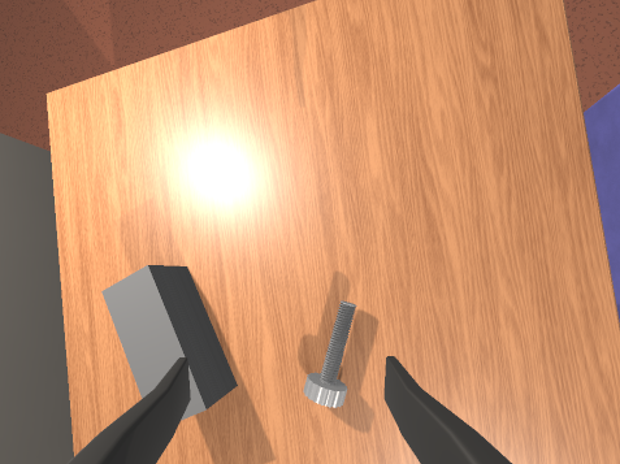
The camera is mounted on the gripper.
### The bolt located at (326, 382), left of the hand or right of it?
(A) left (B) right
(B)

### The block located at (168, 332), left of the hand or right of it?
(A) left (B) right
(A)

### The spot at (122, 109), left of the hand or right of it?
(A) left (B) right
(A)

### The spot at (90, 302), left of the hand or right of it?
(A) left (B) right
(A)

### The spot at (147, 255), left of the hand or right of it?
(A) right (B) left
(B)

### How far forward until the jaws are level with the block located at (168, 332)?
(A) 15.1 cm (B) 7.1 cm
(A)

